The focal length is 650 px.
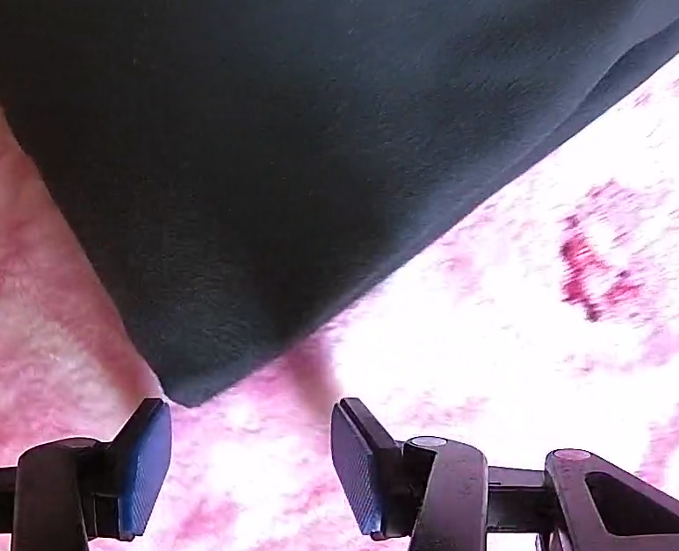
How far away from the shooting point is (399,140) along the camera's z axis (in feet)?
0.601

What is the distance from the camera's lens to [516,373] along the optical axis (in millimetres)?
186

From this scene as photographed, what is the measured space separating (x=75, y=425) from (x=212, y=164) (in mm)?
84

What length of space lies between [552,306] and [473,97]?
0.067 meters

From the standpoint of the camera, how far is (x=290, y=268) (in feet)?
0.578

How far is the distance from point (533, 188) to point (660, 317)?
0.199 feet

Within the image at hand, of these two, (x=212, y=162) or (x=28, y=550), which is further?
(x=212, y=162)

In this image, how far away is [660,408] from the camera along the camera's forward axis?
0.188 m

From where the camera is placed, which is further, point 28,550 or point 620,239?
point 620,239

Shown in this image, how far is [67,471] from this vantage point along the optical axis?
0.083 meters

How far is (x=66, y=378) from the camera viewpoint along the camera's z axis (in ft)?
0.565

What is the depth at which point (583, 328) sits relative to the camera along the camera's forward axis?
0.631ft

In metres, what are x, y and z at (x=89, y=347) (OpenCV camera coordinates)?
(-0.071, 0.021, 0.176)

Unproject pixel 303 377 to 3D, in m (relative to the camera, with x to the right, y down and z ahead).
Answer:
(-0.010, 0.028, 0.179)

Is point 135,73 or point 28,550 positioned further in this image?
point 135,73

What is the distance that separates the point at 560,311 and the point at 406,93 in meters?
0.080

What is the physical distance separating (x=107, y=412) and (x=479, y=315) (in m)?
0.110

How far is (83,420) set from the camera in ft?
0.556

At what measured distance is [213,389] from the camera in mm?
171

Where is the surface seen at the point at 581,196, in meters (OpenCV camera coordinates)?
(0.081, -0.025, 0.203)

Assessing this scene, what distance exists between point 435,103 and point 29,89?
0.415 feet
